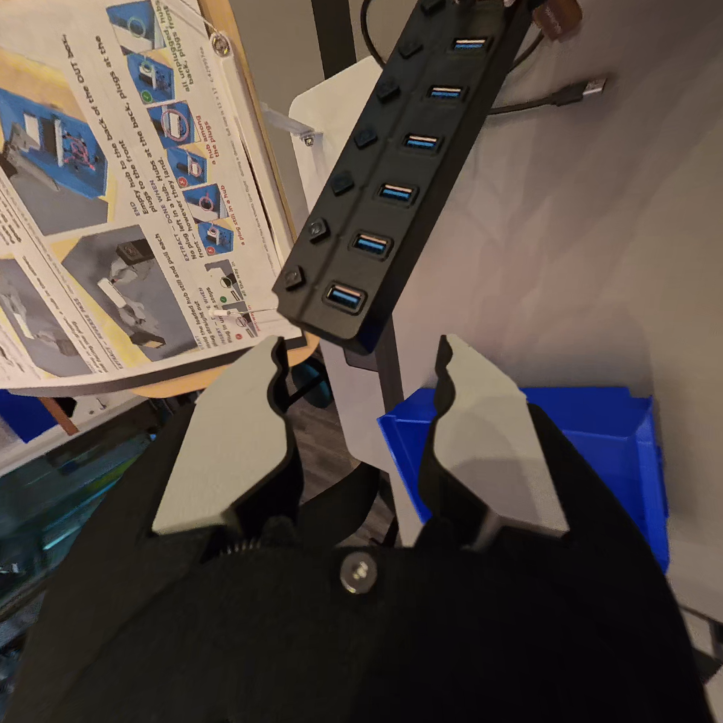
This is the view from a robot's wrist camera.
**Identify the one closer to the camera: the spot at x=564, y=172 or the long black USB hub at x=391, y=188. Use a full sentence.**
Between the long black USB hub at x=391, y=188 and the spot at x=564, y=172, the nearer to the camera turns out to be the long black USB hub at x=391, y=188.

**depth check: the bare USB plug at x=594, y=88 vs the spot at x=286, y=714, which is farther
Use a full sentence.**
Comparing the spot at x=286, y=714 and the bare USB plug at x=594, y=88, the more distant object is the bare USB plug at x=594, y=88.

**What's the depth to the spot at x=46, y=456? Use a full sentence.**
The distance from the camera to the spot at x=46, y=456 is 371.9 centimeters.

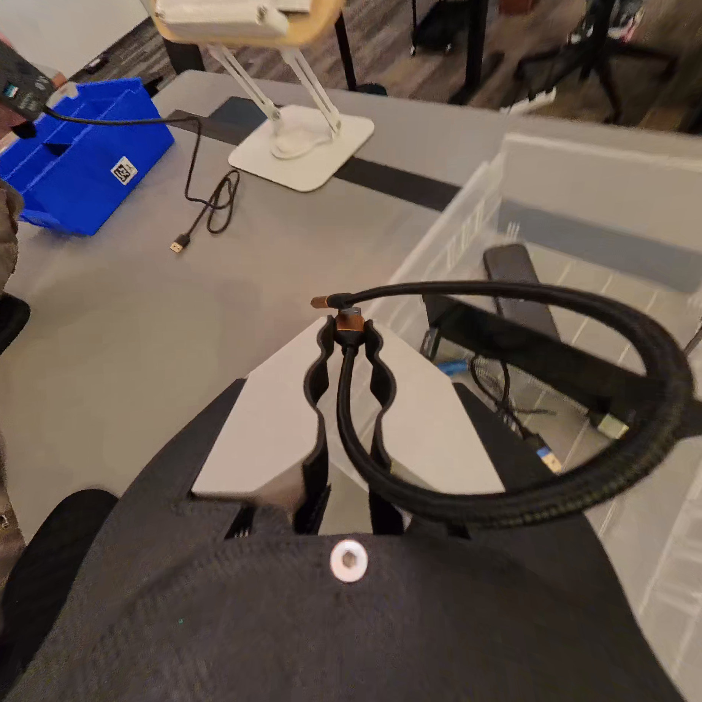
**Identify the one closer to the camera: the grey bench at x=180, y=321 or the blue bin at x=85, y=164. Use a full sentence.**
Between the blue bin at x=85, y=164 and the grey bench at x=180, y=321, the nearer to the camera turns out to be the grey bench.

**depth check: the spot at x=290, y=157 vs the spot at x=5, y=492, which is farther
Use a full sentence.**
Comparing the spot at x=5, y=492 and the spot at x=290, y=157, the more distant object is the spot at x=290, y=157.

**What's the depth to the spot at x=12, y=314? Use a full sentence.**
The distance from the camera to the spot at x=12, y=314 is 48.2 centimeters.

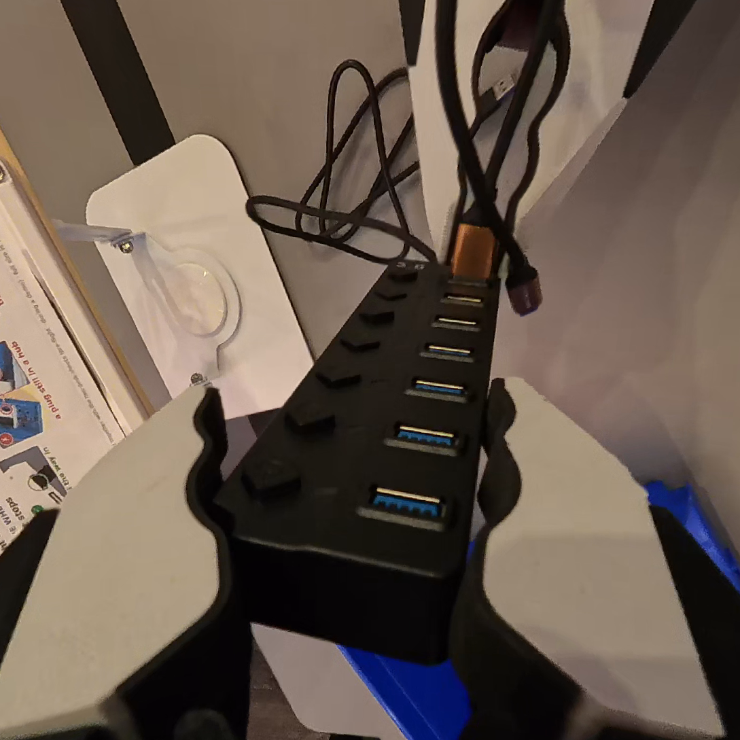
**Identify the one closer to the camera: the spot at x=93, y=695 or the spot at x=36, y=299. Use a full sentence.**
Between the spot at x=36, y=299 and the spot at x=93, y=695, the nearer to the camera turns out to be the spot at x=93, y=695.

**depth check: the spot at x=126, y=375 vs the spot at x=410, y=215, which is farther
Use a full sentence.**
Comparing the spot at x=410, y=215 and the spot at x=126, y=375, the more distant object is the spot at x=410, y=215.

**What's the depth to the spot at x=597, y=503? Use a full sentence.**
The distance from the camera to the spot at x=597, y=503 is 8.8 centimeters.

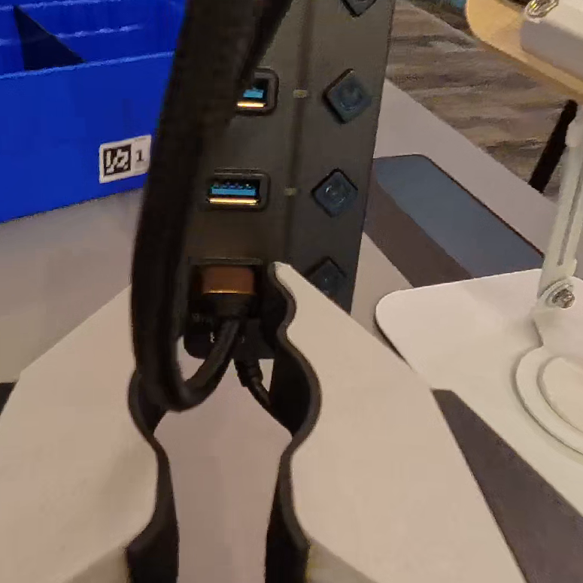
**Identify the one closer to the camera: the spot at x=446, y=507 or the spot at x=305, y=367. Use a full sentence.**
Between the spot at x=305, y=367 and the spot at x=446, y=507, the nearer to the camera turns out to be the spot at x=446, y=507.

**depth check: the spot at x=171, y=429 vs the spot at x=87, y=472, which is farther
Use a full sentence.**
Comparing the spot at x=87, y=472 and the spot at x=171, y=429, the more distant object is the spot at x=171, y=429.

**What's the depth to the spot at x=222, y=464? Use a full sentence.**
The distance from the camera to the spot at x=222, y=464 is 28.0 centimeters.

